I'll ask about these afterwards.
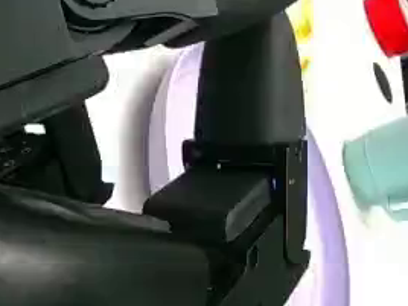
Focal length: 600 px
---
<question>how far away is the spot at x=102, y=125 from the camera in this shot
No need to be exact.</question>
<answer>about 28 cm</answer>
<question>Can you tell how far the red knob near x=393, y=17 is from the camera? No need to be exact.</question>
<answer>about 77 cm</answer>
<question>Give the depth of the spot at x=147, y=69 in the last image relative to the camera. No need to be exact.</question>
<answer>about 32 cm</answer>
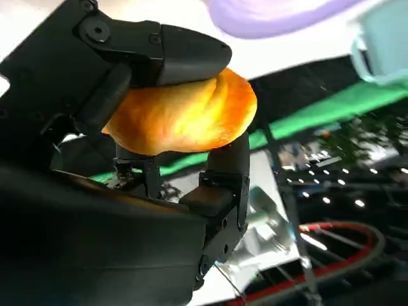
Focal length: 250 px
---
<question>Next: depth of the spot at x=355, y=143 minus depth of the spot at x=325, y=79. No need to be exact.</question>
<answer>about 292 cm</answer>
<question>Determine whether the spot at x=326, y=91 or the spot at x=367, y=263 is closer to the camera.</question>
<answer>the spot at x=326, y=91</answer>
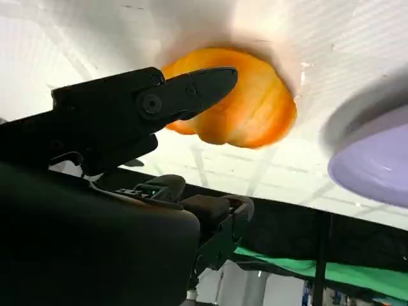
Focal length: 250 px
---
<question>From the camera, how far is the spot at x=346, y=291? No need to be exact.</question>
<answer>about 107 cm</answer>
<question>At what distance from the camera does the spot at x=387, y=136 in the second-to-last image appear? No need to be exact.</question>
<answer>about 344 cm</answer>
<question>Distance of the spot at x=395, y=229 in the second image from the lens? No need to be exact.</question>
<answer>about 409 cm</answer>
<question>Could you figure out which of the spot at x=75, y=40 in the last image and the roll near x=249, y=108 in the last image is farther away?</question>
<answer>the spot at x=75, y=40 in the last image</answer>
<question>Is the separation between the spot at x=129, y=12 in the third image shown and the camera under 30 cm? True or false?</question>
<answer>true</answer>
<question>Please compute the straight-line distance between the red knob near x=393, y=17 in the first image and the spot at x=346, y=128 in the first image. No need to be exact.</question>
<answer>about 28 cm</answer>
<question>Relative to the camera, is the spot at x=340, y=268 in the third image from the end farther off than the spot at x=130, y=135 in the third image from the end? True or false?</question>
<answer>true</answer>
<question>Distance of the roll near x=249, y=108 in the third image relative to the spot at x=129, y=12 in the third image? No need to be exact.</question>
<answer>about 9 cm</answer>
